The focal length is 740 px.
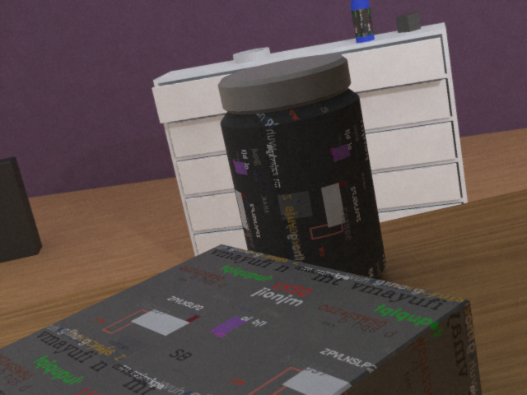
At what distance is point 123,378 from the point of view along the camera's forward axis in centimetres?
22.7

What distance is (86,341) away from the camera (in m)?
0.258

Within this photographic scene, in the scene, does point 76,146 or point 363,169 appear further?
point 76,146

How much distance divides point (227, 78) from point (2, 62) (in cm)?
347.4

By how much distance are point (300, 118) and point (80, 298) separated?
18.4 cm

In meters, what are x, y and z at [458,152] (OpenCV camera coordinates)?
(0.534, -0.123, 2.038)

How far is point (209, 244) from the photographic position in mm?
2269

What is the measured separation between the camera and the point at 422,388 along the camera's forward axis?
22.1cm

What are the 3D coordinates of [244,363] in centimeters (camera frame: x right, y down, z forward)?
(-0.6, 4.9, 22.1)

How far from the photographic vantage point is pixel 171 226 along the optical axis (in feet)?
9.191

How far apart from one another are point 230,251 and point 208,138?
1860mm

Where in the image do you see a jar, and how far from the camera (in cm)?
(302,164), 33.0 cm

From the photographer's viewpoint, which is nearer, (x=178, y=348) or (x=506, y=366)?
(x=178, y=348)

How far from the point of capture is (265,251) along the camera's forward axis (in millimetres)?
352

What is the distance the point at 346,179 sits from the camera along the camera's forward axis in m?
0.338

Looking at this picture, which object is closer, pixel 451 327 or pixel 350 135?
pixel 451 327

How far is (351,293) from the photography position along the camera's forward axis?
0.253m

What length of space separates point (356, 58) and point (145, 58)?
167.1 cm
